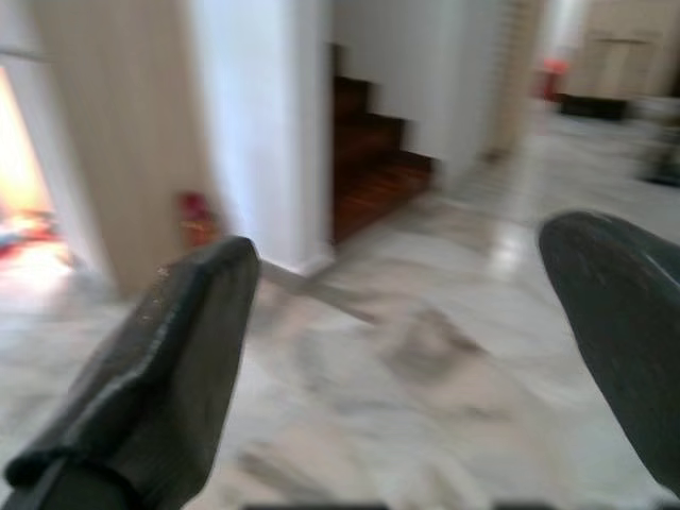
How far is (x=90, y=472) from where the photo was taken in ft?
0.180

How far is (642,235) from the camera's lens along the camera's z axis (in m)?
0.075

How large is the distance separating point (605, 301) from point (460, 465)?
918 mm

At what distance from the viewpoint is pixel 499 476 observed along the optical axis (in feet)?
2.788

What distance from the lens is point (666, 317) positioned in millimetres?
65

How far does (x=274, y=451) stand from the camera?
0.897 meters

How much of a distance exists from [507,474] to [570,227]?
933 mm

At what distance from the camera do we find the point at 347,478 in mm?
854

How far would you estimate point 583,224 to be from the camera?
0.086m

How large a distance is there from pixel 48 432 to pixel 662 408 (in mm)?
90

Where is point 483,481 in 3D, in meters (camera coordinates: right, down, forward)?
(0.287, 0.454, 0.843)

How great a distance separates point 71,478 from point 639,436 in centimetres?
8.8

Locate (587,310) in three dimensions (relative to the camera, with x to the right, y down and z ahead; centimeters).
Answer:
(5.0, 1.2, 8.5)

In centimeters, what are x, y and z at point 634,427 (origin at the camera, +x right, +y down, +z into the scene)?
(5.2, 3.1, 7.5)

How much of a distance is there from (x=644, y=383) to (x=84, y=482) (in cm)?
8.5

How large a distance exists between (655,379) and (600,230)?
2.8 centimetres

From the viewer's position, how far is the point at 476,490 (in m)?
0.832

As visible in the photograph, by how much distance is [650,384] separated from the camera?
7.0cm
